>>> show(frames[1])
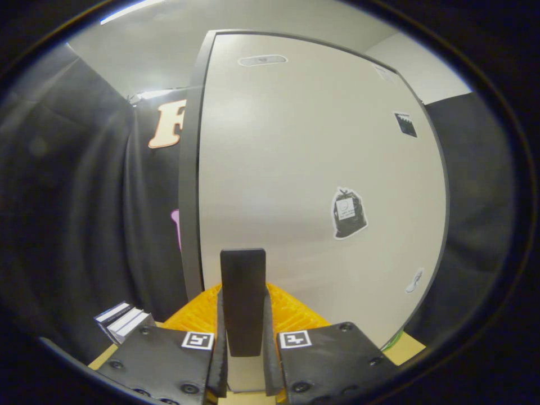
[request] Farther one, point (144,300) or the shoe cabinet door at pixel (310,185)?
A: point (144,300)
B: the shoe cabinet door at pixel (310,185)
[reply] A
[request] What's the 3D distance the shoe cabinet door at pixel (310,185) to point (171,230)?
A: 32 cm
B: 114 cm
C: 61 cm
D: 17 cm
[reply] C
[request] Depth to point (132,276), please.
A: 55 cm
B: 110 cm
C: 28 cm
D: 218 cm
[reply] A
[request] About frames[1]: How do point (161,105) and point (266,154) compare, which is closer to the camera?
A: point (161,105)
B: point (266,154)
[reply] B
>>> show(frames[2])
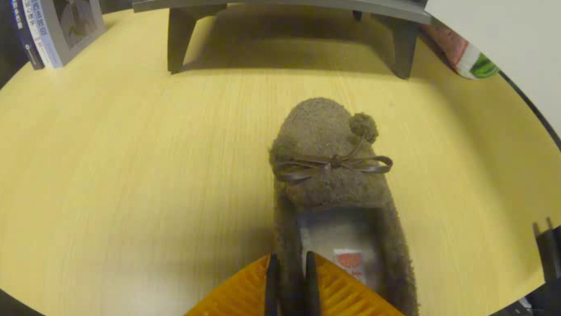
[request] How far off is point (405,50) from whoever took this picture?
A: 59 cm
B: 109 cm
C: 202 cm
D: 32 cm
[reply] D
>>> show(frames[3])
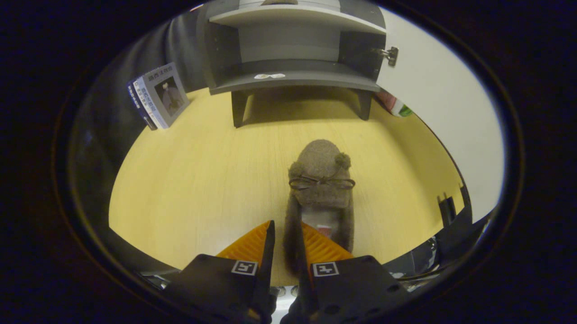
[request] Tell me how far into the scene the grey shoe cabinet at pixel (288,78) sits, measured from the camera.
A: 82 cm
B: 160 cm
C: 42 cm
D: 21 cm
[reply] D
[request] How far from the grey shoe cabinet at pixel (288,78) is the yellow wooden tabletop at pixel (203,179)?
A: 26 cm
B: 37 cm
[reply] A
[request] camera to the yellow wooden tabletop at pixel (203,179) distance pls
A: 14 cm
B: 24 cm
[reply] B
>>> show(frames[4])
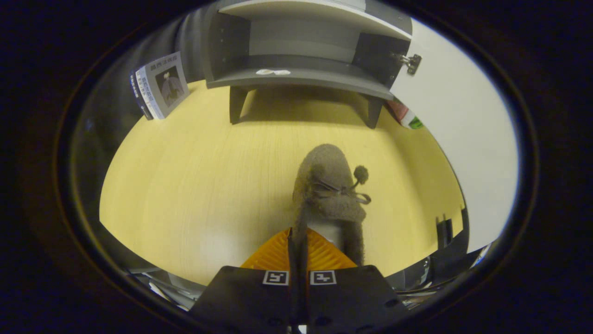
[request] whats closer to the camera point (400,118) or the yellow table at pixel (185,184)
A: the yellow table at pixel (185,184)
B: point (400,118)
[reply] A
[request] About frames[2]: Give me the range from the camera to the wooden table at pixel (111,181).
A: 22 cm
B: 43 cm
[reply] A
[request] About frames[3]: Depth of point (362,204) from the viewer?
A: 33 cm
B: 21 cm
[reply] B
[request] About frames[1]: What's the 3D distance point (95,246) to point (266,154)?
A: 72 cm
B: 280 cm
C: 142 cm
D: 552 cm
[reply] A
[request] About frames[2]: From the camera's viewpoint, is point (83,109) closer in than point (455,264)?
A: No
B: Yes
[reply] A
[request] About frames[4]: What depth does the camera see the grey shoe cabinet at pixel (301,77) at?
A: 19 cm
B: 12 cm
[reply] A
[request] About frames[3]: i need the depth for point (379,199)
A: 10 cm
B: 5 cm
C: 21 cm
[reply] C
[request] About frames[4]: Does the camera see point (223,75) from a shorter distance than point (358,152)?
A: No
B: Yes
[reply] B
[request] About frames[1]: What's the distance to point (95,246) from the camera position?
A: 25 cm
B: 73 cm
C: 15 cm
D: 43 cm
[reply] D
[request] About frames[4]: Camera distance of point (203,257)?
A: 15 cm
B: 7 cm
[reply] A
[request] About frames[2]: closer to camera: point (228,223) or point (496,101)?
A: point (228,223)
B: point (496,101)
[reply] A
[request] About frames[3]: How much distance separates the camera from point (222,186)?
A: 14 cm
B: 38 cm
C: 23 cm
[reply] C
